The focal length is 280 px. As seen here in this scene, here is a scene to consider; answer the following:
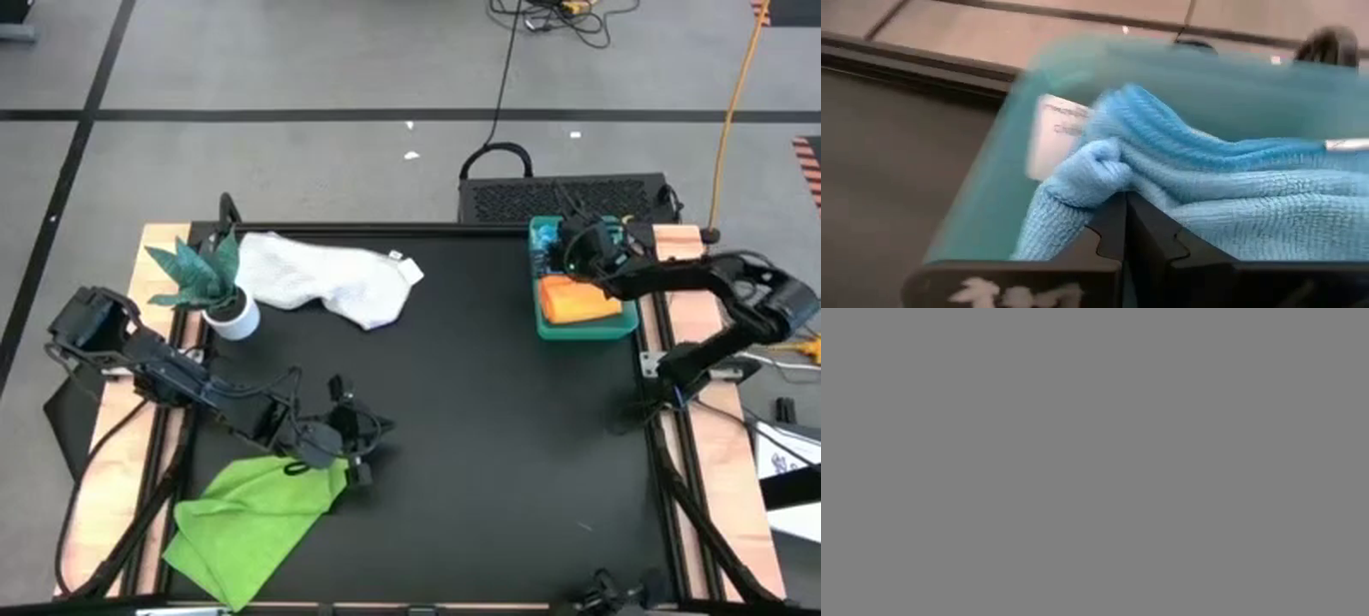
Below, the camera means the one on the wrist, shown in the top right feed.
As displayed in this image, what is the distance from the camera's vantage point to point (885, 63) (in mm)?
195

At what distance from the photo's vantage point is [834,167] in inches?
7.04

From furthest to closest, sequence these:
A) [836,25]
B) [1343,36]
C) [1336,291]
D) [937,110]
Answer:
[836,25], [937,110], [1343,36], [1336,291]

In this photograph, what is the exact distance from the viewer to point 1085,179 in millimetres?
96

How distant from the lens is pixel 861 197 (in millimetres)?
167

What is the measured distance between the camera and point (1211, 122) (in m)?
0.124

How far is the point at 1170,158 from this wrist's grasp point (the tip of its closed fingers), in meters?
0.026

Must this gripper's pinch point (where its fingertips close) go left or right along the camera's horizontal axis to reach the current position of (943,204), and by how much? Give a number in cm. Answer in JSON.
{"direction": "left", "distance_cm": 10.0}

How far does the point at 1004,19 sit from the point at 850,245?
1.629 meters

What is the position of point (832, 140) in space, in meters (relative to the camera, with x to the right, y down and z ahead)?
(-0.182, -0.011, 0.189)

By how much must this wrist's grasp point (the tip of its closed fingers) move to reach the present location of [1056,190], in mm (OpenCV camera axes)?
(-25, -6, -10)

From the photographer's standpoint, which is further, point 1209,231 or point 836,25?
point 836,25

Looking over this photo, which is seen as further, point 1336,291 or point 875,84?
point 875,84

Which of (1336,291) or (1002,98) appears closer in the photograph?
(1336,291)

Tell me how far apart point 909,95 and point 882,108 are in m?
0.021

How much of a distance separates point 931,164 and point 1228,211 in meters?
0.169

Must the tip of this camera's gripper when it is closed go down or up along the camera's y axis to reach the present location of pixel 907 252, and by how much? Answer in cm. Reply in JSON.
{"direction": "down", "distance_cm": 3.4}

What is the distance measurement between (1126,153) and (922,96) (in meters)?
0.170

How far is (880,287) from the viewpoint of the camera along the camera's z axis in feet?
0.465

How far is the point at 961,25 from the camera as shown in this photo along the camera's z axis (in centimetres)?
152.9

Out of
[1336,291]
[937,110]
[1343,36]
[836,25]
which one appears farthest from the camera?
[836,25]

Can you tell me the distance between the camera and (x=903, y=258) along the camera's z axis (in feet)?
0.485

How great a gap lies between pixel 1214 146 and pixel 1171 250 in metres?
0.061

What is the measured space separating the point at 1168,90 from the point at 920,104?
0.174 metres

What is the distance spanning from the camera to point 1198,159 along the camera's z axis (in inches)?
4.25

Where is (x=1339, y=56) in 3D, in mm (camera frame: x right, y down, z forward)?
(120, -49, 136)

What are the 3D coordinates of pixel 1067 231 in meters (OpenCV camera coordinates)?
(-0.010, 0.026, 0.098)
